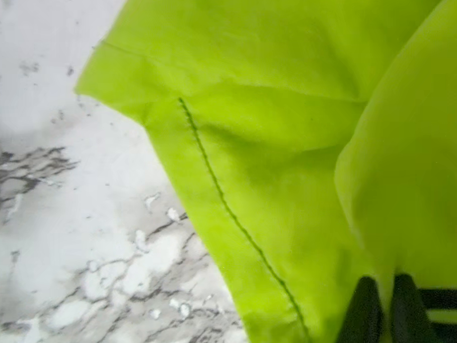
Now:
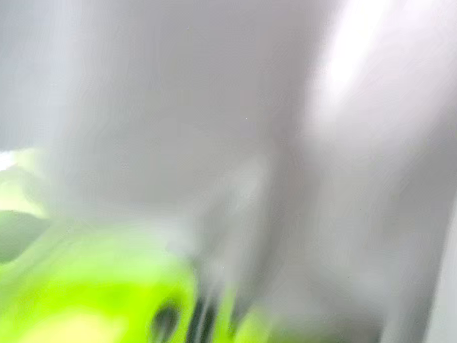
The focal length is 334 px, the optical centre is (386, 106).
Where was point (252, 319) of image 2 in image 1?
moved
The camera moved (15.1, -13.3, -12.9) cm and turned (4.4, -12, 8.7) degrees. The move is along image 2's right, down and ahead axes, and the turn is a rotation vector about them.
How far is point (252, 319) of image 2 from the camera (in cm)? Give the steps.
Same point in image 1: it moved, so can't triangulate
Depth ~ 8.7 cm
